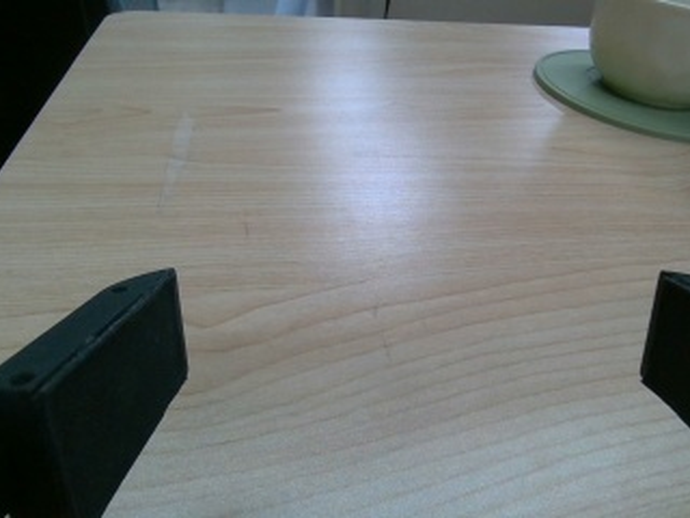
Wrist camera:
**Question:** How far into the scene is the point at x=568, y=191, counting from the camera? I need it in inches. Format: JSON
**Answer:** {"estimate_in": 9.0}

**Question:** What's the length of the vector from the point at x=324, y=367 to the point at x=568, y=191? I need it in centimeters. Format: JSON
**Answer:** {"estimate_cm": 16.0}

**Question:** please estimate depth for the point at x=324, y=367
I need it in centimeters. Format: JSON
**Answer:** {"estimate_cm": 14.6}

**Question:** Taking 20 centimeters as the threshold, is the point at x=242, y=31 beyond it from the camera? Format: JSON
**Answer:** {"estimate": true}

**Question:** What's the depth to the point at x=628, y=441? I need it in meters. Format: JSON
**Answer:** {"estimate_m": 0.132}

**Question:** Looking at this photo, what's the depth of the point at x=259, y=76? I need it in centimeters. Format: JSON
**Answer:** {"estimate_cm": 31.0}

